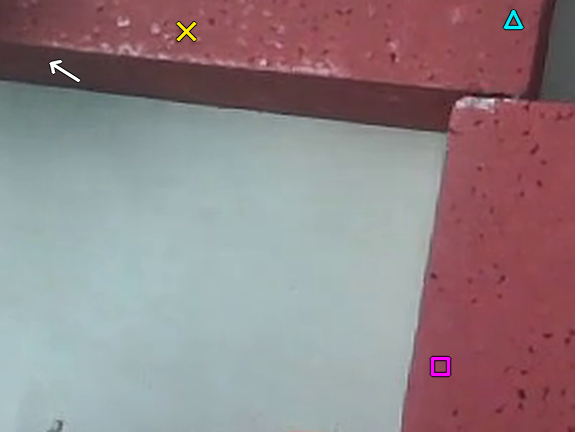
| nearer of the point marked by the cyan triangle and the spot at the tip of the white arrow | point marked by the cyan triangle |
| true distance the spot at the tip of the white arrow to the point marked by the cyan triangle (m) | 0.151 |
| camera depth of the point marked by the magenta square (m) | 0.253 |
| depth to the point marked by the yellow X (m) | 0.294 |
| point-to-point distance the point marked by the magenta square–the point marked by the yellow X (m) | 0.123 |
